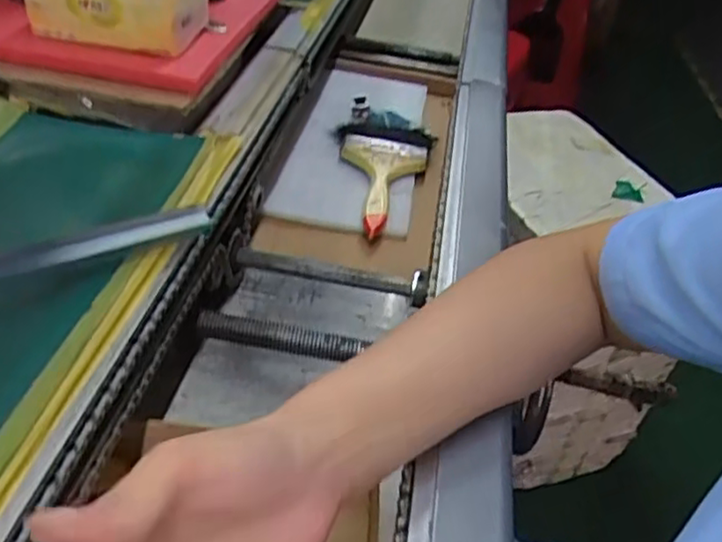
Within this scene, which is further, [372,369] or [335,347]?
[335,347]

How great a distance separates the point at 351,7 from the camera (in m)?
1.11

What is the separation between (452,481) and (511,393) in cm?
5.6

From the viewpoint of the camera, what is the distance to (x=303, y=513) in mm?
275

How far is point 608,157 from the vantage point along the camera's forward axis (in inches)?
47.90

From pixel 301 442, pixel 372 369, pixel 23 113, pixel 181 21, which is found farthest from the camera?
pixel 181 21

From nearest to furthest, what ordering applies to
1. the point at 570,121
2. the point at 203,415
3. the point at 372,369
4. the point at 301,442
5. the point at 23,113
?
the point at 301,442 → the point at 372,369 → the point at 203,415 → the point at 23,113 → the point at 570,121

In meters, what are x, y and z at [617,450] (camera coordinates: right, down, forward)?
(0.482, 0.336, 1.290)

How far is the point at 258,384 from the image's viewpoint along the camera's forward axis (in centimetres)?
51.6

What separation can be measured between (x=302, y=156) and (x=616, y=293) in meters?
0.47

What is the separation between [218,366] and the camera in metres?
0.53

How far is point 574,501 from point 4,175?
0.91 m

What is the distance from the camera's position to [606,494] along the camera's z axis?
105.0 centimetres

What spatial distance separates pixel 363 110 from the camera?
2.882 ft

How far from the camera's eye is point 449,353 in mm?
328

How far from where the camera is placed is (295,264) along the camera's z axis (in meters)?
0.58

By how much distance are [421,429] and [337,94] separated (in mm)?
641

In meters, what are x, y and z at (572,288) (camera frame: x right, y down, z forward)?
(0.114, 0.009, 0.370)

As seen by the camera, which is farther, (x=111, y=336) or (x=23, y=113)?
(x=23, y=113)

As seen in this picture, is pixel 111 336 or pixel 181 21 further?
pixel 181 21

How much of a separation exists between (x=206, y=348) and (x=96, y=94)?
24.3cm

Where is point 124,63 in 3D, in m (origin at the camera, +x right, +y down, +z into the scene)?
(-0.206, -0.180, 0.606)

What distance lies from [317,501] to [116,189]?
34.0cm
